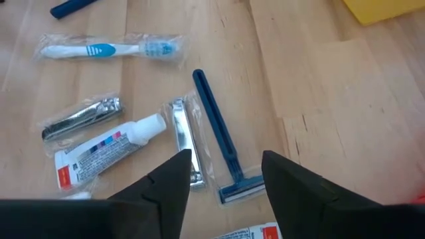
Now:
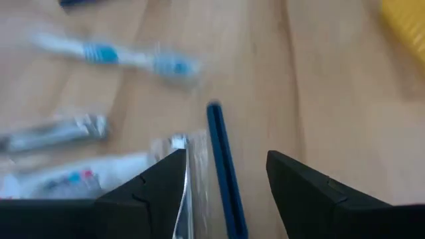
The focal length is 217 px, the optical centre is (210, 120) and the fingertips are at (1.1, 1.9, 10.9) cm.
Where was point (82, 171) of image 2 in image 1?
[113, 134]
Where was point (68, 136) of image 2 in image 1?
[93, 117]
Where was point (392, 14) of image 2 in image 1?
out of view
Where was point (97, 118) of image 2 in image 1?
[113, 99]
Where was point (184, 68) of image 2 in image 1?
[169, 48]
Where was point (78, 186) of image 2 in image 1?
[114, 145]
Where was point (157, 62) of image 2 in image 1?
[148, 48]
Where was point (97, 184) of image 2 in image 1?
[127, 140]
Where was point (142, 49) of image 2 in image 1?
[134, 41]
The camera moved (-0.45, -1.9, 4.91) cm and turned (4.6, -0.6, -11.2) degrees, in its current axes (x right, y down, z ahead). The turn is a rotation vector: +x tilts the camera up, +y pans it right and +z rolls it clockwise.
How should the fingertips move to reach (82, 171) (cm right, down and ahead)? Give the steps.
Match in image 1: (113, 134)
Lens distortion: small
With the camera's turn undone = (113, 134) rotated by (-4.6, 0.6, 11.2) degrees = (113, 132)
Parallax in y = 132 - 171 = -39 px
Pixels from centre = 132 - 120 = 12 px
Depth = (focal length * move down - pixels from centre * move ahead) / parallax = (217 * (-1.9) - 12 * 4.91) / (-39) = (-412.3 - 58.92) / (-39) = -471.22 / (-39) = 12.1 cm
Right of the camera = (x - centre x) * depth / focal length = (82 - 210) * 12.1 / 217 = -7.1 cm
Down from the camera = (y - centre y) * depth / focal length = (171 - 120) * 12.1 / 217 = 2.8 cm
Offset = (right, down, depth) - fingertips = (-7.1, 2.8, 12.1) - (1.1, 1.9, 10.9) = (-8.2, 0.9, 1.2) cm
Between the fingers? no
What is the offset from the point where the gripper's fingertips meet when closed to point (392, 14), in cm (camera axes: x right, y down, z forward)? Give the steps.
Match in image 1: out of view, so can't triangulate
Estimated depth: about 17.3 cm
Right of the camera: about 14.7 cm
Down from the camera: about -8.6 cm
Offset = (right, down, depth) - fingertips = (14.7, -8.6, 17.3) - (1.1, 1.9, 10.9) = (13.6, -10.5, 6.4) cm
Between the fingers? no
